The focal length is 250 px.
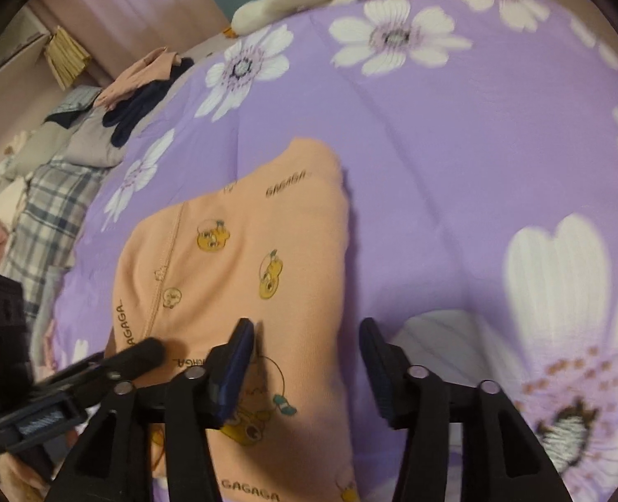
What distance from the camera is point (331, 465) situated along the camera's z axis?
0.078 metres

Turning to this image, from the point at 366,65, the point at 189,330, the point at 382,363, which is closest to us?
the point at 382,363

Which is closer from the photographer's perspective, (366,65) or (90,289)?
(366,65)

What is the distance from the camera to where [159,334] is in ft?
0.433

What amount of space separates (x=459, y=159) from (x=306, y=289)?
14.7 cm

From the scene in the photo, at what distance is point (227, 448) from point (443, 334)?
0.119 m

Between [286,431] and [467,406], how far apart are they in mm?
68

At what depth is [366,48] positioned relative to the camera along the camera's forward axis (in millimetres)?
303

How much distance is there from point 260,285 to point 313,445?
0.084 meters

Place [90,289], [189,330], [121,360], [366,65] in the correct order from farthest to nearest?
[90,289]
[366,65]
[189,330]
[121,360]

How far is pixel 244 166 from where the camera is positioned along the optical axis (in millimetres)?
258

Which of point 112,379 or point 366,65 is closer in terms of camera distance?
point 112,379

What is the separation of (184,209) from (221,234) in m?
0.043

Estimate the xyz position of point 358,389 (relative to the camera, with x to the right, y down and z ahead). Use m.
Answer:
(0.026, 0.070, 0.115)

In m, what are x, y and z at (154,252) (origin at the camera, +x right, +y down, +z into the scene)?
(-0.106, 0.000, 0.153)

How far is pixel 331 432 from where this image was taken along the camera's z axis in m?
0.085

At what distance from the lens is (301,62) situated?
1.123ft

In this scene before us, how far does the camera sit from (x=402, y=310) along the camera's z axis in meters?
0.128

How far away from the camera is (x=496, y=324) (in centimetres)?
10.1

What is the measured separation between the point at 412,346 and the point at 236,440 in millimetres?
97

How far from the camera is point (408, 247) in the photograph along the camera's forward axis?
14.4 centimetres

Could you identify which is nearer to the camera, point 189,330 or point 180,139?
point 189,330

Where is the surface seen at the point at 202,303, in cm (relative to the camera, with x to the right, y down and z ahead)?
(-6.5, 3.2, 14.4)
